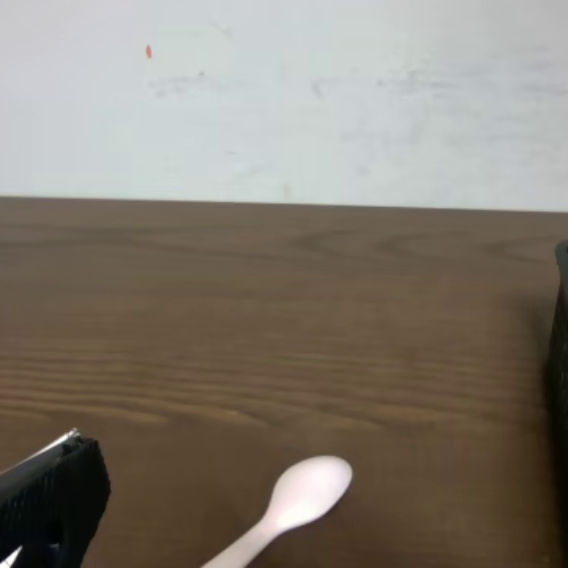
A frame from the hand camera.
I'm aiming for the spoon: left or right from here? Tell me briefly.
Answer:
Left for the spoon.
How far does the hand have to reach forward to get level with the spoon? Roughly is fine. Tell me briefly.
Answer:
13 centimeters more.
